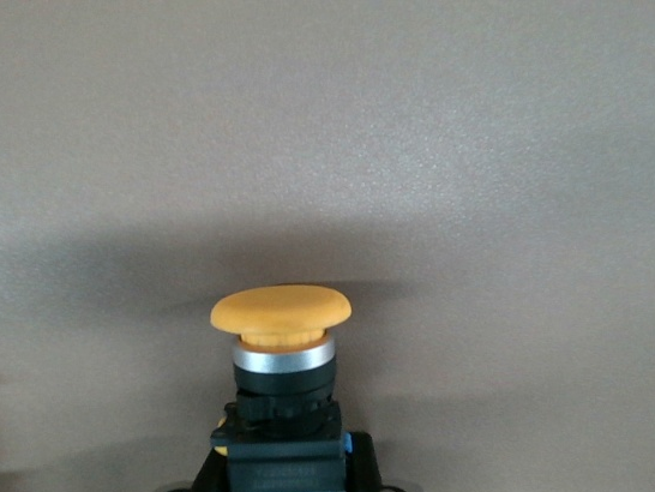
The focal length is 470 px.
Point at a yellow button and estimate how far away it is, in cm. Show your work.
Location: (288, 317)
Edges: (211, 317), (348, 317)
Size in pixels = 348 - 211 = 137 px
Real size ≈ 3.8 cm
Distance = focal length * real size / size in pixels = 470 * 3.8 / 137 = 13.0 cm
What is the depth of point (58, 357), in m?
0.154
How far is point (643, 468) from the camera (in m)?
0.160
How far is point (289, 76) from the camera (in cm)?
14.1
